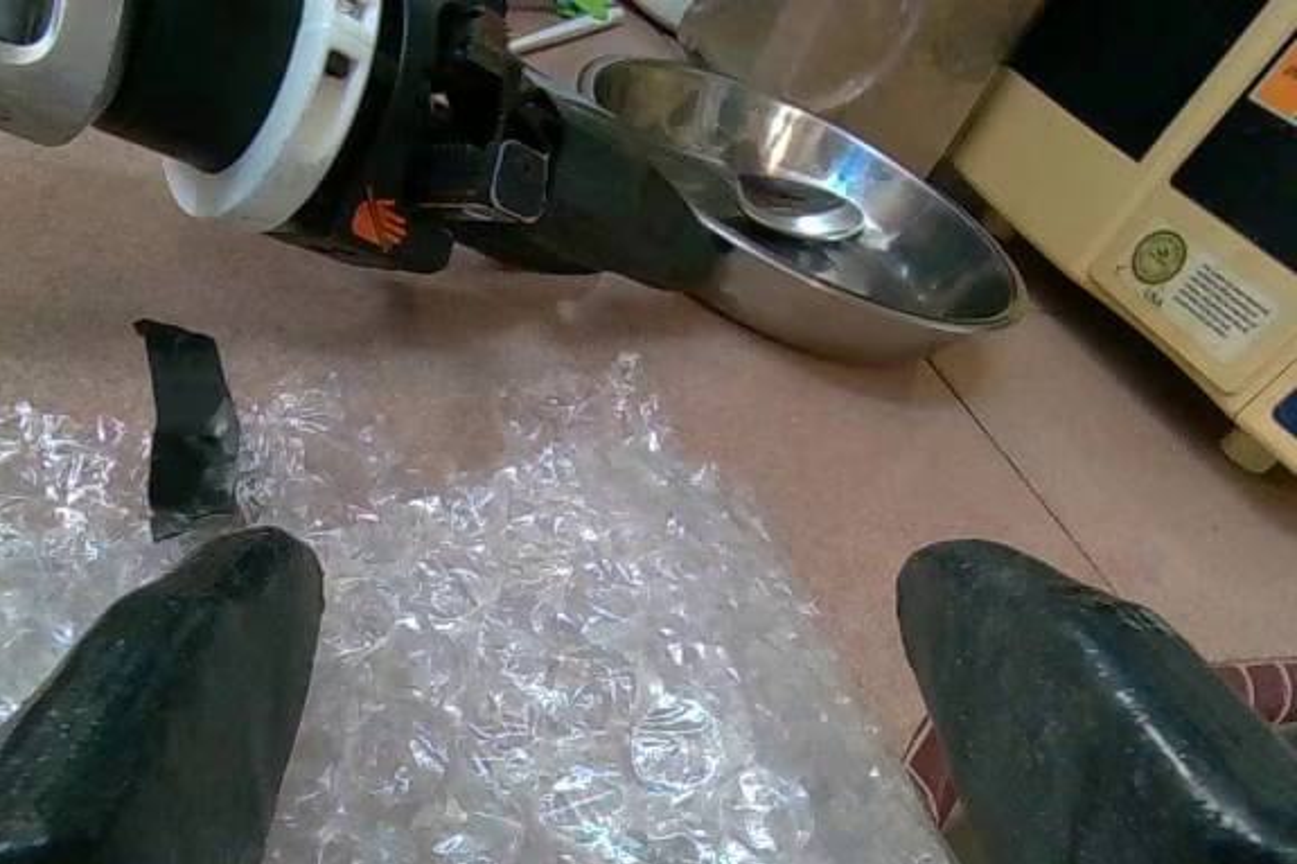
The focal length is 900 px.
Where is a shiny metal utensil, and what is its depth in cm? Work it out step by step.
Location: (797, 208)
Endpoints: (736, 186), (861, 231)
Size in the image = √((861 - 736)² + (231 - 186)²) = 133 px
True size ≈ 5.1 cm
Distance = focal length × true size / size in the image = 900 × 5.1 / 133 = 34.5 cm
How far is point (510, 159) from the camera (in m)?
0.169
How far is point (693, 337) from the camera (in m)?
0.264
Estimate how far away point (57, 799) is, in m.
0.055
